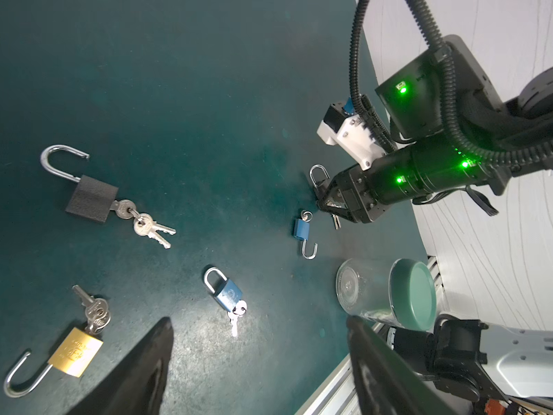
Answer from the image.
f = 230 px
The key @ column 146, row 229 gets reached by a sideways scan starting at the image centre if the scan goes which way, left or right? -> left
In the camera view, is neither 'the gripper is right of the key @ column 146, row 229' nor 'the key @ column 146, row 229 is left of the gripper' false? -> yes
